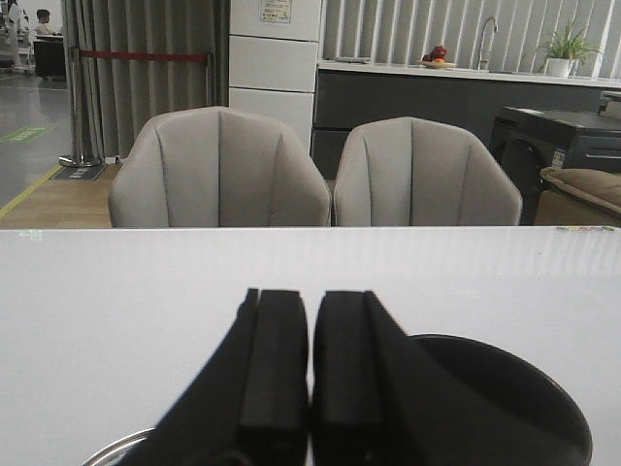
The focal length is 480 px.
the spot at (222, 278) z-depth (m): 0.71
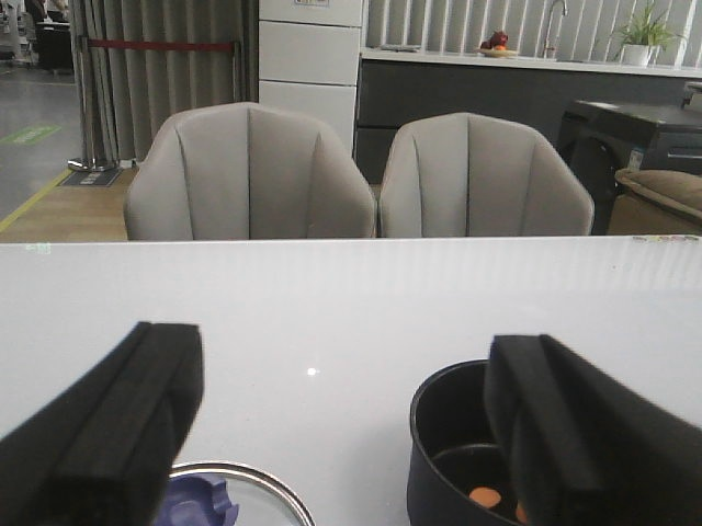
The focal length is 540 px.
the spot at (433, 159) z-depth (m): 1.22
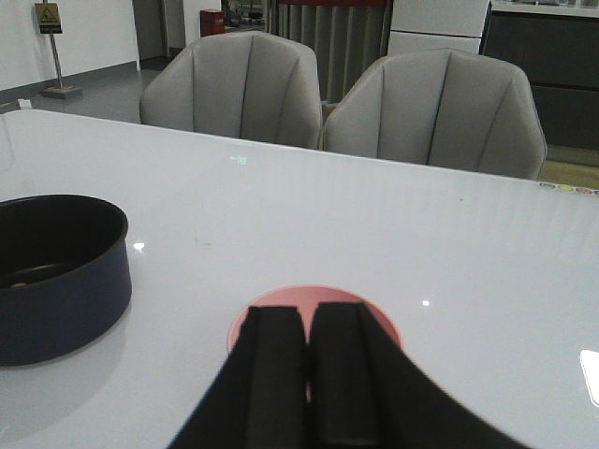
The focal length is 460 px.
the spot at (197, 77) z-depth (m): 1.21
